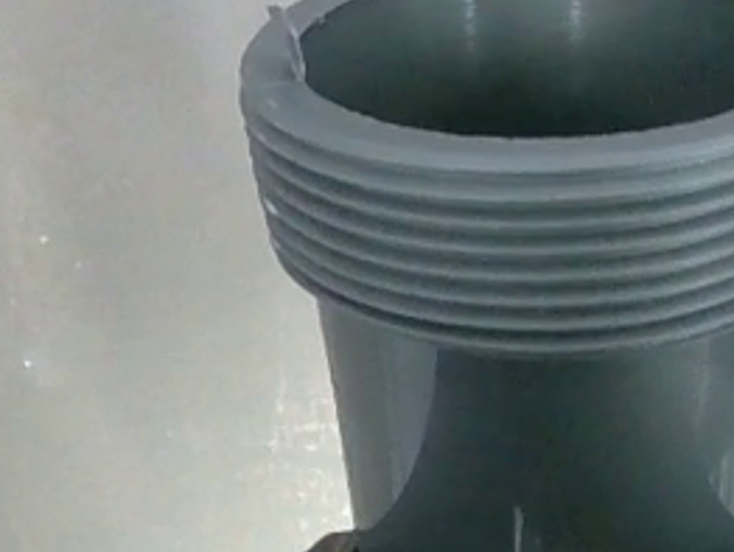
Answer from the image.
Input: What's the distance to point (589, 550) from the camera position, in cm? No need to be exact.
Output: It's 10 cm away.
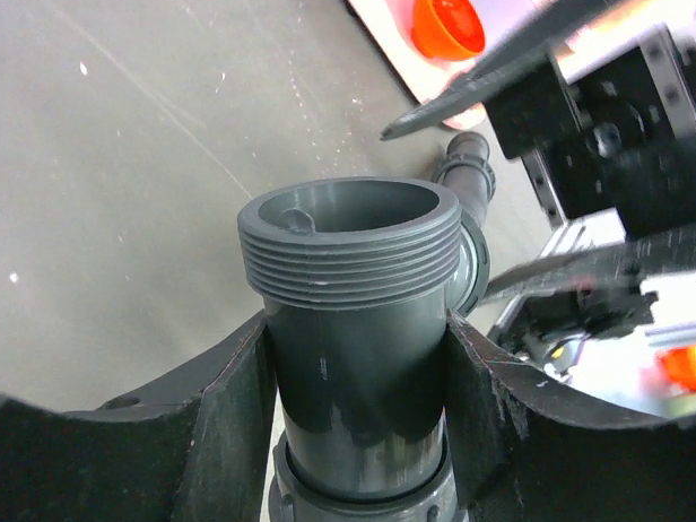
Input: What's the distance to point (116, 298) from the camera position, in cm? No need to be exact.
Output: It's 29 cm away.
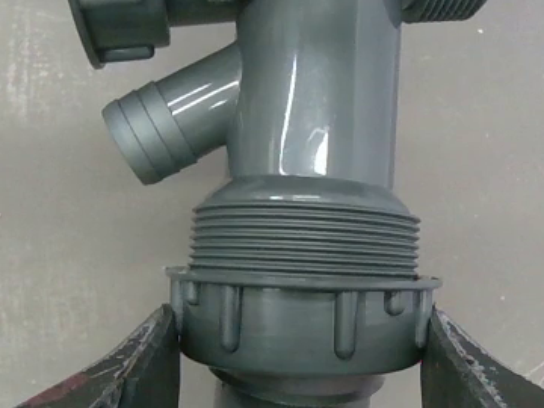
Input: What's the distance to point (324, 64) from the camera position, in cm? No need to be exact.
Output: It's 13 cm away.
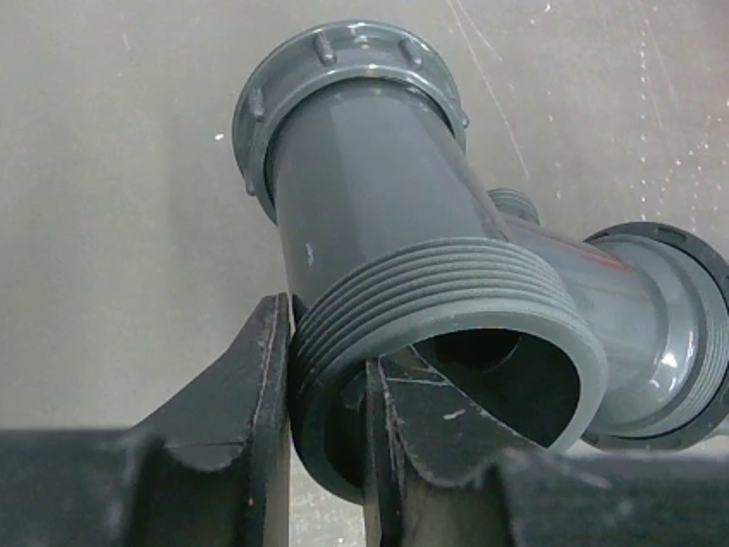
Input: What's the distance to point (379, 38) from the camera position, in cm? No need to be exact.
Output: It's 18 cm away.
